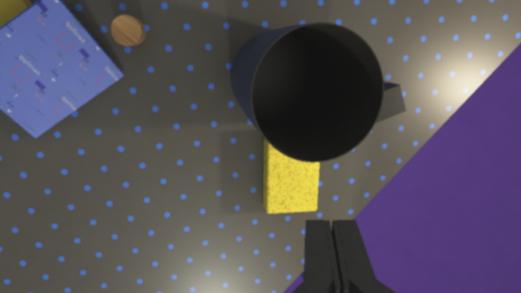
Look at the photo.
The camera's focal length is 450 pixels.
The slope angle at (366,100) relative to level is 90 degrees.
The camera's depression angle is 74 degrees.
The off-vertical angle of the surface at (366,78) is 0 degrees.
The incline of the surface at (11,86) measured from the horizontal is 23 degrees.
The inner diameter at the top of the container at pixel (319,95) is 12.5cm.
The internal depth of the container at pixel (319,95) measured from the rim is 19.9cm.
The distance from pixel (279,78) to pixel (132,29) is 19.8cm.
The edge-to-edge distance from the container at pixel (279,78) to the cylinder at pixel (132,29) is 11.0cm.
